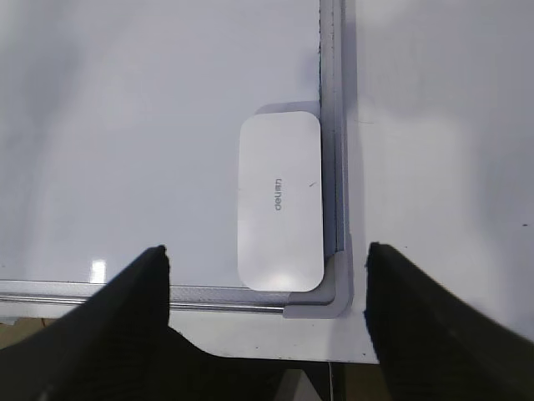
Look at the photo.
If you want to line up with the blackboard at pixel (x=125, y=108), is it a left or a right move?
left
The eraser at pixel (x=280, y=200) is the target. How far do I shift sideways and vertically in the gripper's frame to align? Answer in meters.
right by 0.014 meters / down by 0.057 meters
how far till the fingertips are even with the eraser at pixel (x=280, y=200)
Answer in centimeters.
15.9 centimeters
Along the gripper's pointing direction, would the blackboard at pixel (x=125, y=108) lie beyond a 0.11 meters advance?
yes
